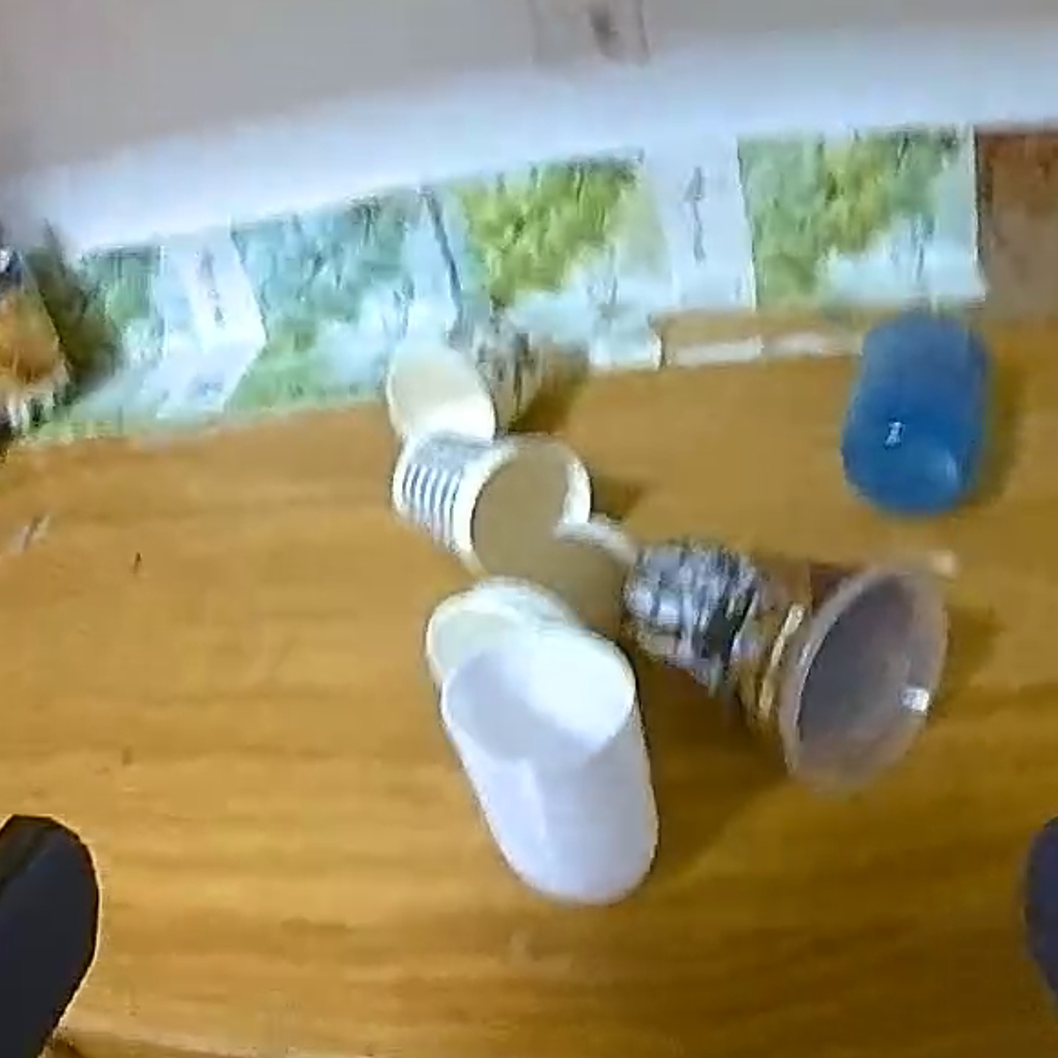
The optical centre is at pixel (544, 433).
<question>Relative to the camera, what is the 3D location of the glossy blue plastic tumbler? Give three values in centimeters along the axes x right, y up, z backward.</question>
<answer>(17.3, 5.9, -51.8)</answer>
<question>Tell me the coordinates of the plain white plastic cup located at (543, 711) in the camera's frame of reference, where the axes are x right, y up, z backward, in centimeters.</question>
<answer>(-0.7, -7.1, -36.7)</answer>
